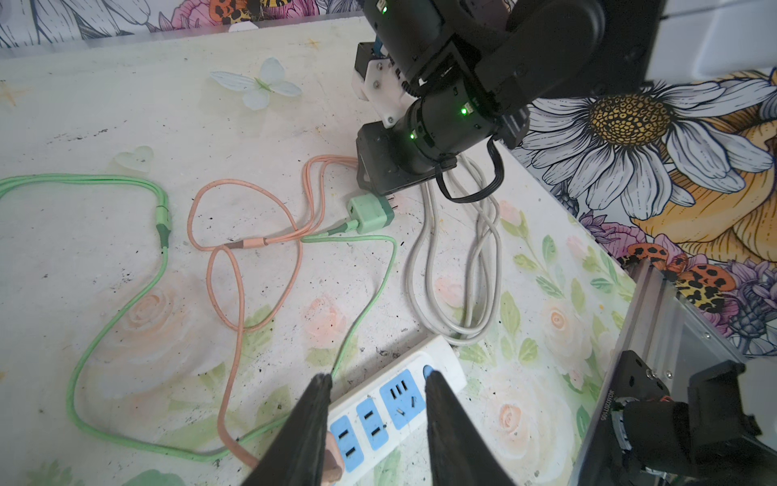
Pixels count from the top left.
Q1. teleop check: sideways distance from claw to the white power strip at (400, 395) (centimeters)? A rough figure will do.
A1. Right: 2 cm

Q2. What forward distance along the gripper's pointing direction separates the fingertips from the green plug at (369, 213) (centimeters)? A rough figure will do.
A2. About 23 cm

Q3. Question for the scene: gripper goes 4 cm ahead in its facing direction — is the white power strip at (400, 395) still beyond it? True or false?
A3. True

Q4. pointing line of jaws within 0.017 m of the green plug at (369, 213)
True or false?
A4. False

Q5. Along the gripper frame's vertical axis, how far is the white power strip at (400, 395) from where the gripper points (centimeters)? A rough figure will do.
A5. Down: 14 cm

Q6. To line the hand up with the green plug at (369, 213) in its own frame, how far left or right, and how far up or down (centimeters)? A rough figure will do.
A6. Left: 1 cm, down: 3 cm

